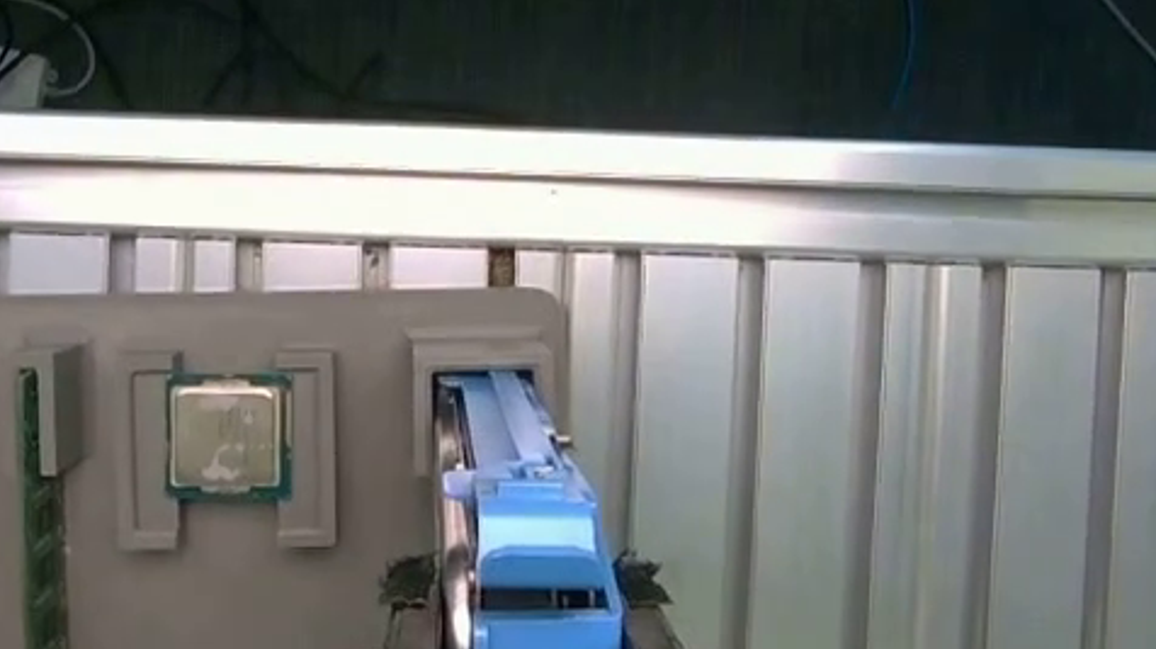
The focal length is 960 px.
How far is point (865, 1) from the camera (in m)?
1.142
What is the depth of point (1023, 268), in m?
0.309
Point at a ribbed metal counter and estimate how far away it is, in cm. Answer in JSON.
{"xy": [882, 448], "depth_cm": 30.9}
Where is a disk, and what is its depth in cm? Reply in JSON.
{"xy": [508, 448], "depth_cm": 17.8}
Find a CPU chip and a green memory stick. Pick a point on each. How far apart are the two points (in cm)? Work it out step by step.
CPU chip: pixel (229, 436), depth ≈ 28.3 cm
Green memory stick: pixel (47, 540), depth ≈ 28.0 cm
Offset in the image plane ≈ 6.1 cm
Depth offset = 28.3 - 28.0 = 0.3 cm
Straight-line distance = √(offset in the image plane² + depth offset²) = √(6.1² + 0.3²) = 6.1 cm
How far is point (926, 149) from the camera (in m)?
0.306
